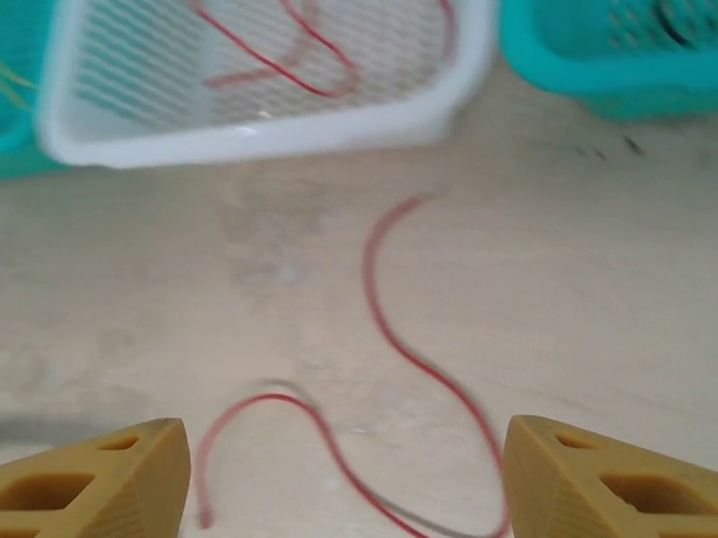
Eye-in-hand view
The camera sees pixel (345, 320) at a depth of 13 in.
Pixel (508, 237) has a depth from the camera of 12 in.
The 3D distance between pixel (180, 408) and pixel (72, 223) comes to 8 in.
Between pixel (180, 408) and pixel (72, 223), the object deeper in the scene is pixel (72, 223).
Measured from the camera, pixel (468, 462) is 11 in away.
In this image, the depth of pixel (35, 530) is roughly 2 in.
